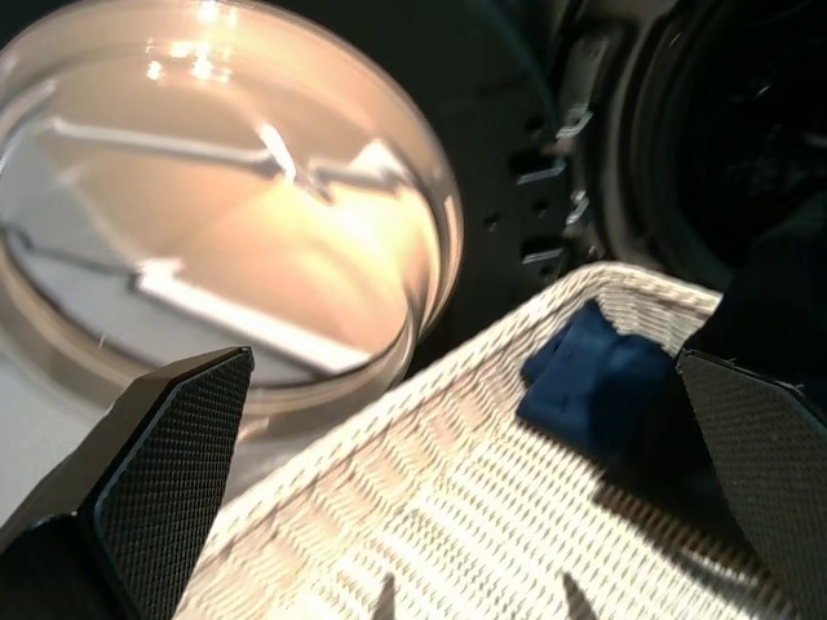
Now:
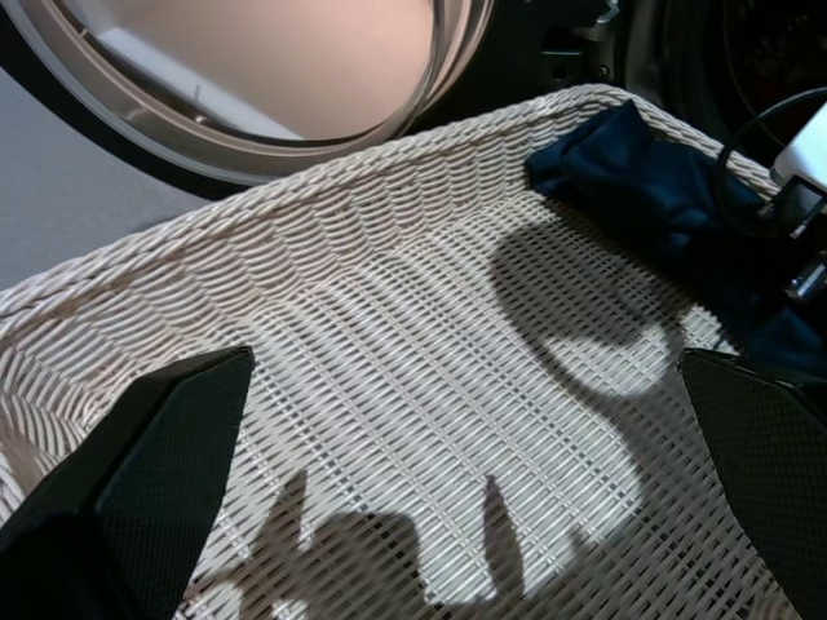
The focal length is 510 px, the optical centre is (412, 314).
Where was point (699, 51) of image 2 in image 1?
[684, 213]
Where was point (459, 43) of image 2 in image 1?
[440, 270]
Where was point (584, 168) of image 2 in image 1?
[598, 360]
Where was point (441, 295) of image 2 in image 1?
[474, 541]
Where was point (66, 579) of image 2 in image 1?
on the gripper
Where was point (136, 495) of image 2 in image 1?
on the gripper
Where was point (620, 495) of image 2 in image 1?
out of view
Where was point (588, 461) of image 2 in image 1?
out of view
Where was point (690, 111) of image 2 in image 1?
[696, 266]
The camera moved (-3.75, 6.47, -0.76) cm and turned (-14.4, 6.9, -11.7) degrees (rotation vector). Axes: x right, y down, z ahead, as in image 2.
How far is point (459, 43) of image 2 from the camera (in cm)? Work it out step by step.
Match in image 1: (440, 270)
Lens distortion: small
Corrected for the turn = (440, 270) rotated by (14.4, -6.9, 11.7) degrees = (401, 137)
Shift in y = 137 − 43 = 94 px
Pixels from centre = 137 − 314 = -177 px
Depth = (focal length × move down − pixels from centre × move ahead) ÷ shift = (510 × 6.47 − (-177) × (-0.76)) ÷ 94 = (3299.7 − 134.52) ÷ 94 = 3165.18 ÷ 94 = 33.7 cm
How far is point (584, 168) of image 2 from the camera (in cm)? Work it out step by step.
Match in image 1: (598, 360)
Lens distortion: small
Corrected for the turn = (598, 360) rotated by (14.4, -6.9, 11.7) degrees = (532, 262)
Shift in y = 262 − 168 = 94 px
Pixels from centre = 262 − 314 = -52 px
Depth = (focal length × move down − pixels from centre × move ahead) ÷ shift = (510 × 6.47 − (-52) × (-0.76)) ÷ 94 = (3299.7 − 39.52) ÷ 94 = 3260.18 ÷ 94 = 34.7 cm
